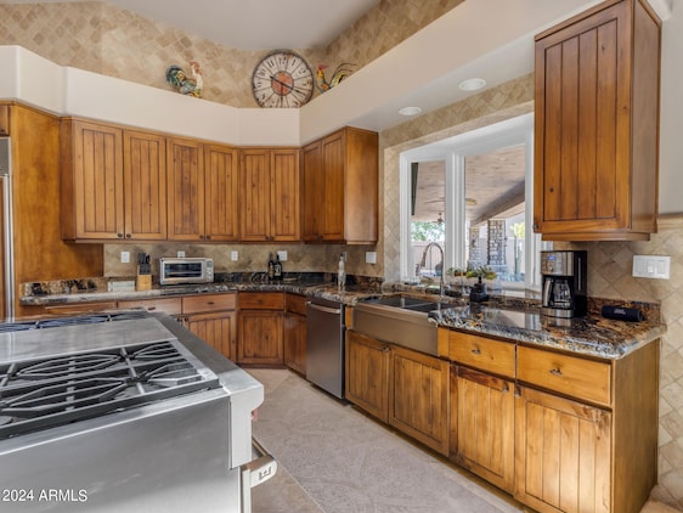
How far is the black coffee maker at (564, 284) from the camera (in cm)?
213.3
